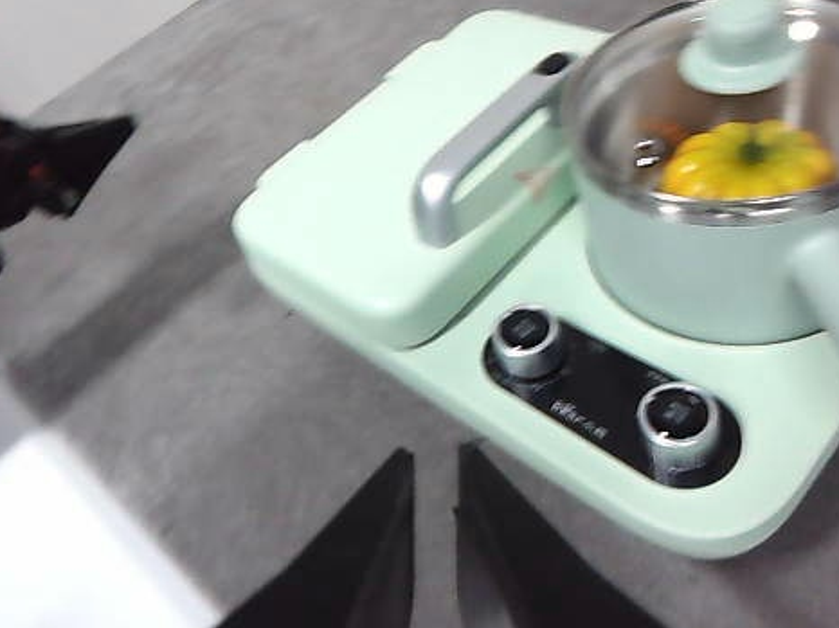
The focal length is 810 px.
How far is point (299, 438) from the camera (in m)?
0.48
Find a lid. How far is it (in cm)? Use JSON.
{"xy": [703, 80], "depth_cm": 35.4}
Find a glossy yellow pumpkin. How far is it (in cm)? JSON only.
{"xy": [735, 161], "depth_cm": 38.5}
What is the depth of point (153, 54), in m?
0.87
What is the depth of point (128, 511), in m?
0.48
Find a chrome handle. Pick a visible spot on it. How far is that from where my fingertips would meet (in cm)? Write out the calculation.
Where the fingertips would meet: pixel (438, 474), depth ≈ 12.3 cm
Chrome handle: pixel (535, 92), depth ≈ 43.9 cm
Forward = object depth − fingertip depth = 43.9 − 12.3 = 31.6 cm
Right of the fingertips ≈ 5.5 cm
Down from the fingertips ≈ -13.1 cm
Total distance = √(forward² + right² + down²) = √(31.6² + 5.5² + (-13.1)²) = 34.6 cm
